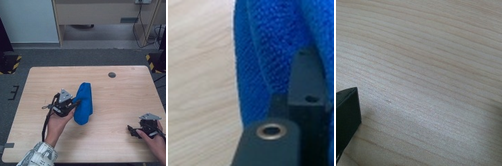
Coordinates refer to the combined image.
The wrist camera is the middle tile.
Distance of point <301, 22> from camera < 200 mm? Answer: Yes.
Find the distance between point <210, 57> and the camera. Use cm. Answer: Roughly 30.9 cm.
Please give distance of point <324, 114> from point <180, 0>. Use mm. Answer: Roughly 306 mm.
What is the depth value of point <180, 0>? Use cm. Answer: Roughly 35.8 cm.
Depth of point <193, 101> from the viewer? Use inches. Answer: Roughly 11.2 in.
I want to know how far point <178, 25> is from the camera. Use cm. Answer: Roughly 33.6 cm.
